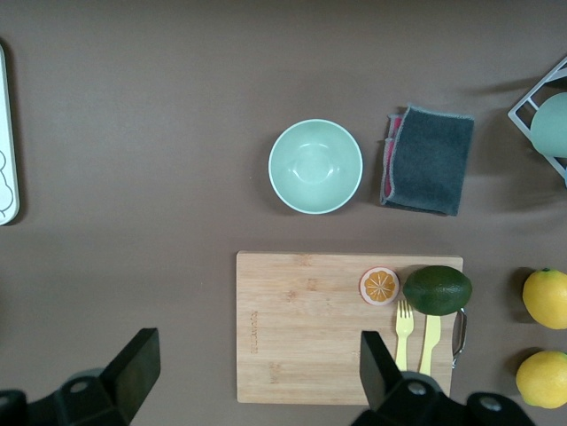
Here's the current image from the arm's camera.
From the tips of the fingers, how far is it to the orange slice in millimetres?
365
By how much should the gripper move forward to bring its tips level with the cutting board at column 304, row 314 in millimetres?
329
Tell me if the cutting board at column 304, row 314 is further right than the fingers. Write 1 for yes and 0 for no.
1
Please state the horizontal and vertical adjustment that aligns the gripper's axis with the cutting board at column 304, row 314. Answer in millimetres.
right by 41; down by 127
